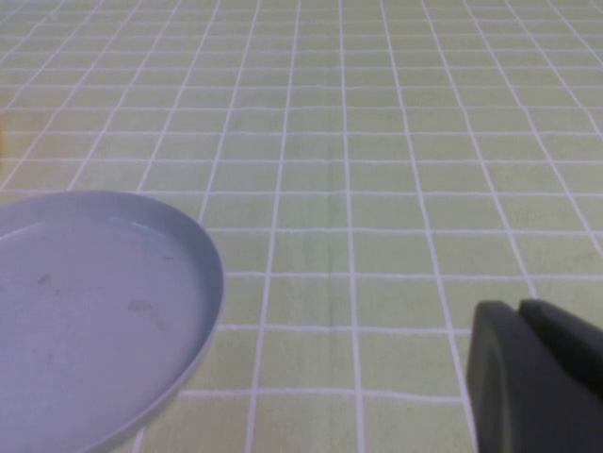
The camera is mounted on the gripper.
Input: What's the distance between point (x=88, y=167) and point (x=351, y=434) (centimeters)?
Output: 28.9 cm
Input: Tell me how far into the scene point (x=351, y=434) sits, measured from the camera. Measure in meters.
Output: 0.253 m
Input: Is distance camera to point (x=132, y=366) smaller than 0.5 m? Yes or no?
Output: yes
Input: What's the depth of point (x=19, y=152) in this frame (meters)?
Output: 0.447 m
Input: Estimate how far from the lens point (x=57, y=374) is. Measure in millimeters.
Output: 280 mm
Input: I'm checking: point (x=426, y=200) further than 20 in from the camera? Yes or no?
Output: no
